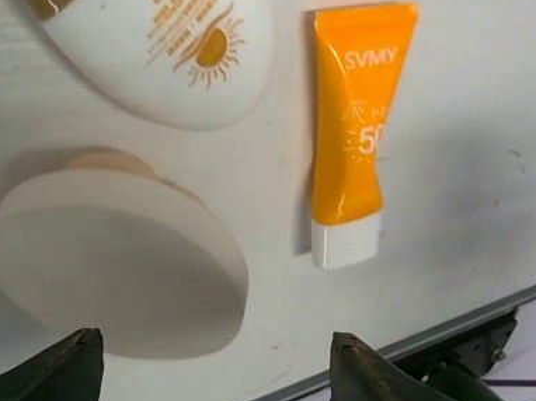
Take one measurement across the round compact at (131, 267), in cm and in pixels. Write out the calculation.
Physical size: about 8.5 cm
Edges: (13, 190), (235, 335)
Size in the image = sqrt((235 - 13)^2 + (335 - 190)^2) = 265 px
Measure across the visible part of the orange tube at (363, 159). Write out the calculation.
Physical size: about 11.2 cm
Edges: (362, 260), (366, 6)
Size in the image = sqrt((366 - 362)^2 + (260 - 6)^2) = 254 px
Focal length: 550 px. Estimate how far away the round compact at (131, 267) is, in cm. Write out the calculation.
Depth = focal length * physical size / size in the image = 550 * 8.5 / 265 = 17.6 cm
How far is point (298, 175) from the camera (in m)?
0.249
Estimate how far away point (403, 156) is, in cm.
27.9
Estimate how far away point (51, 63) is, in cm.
16.6
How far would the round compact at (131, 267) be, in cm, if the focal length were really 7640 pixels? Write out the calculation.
Depth = focal length * physical size / size in the image = 7640 * 8.5 / 265 = 245.1 cm
